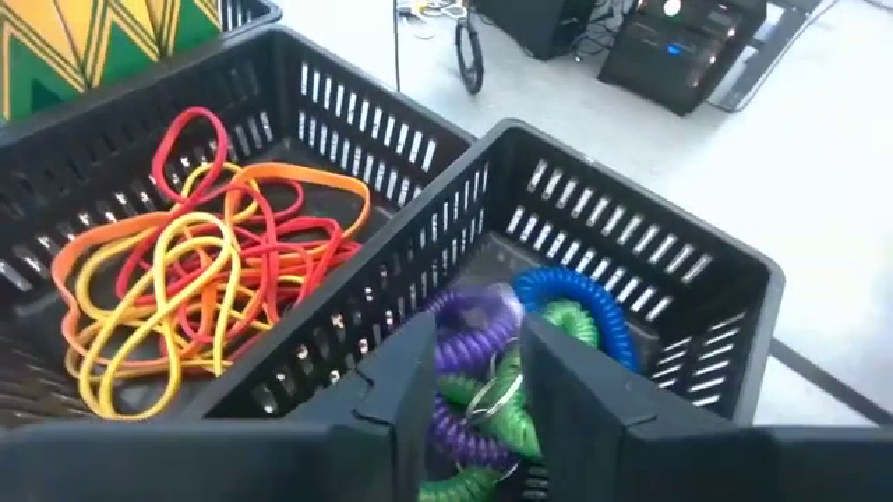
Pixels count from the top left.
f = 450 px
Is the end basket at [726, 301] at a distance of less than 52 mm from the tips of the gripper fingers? No
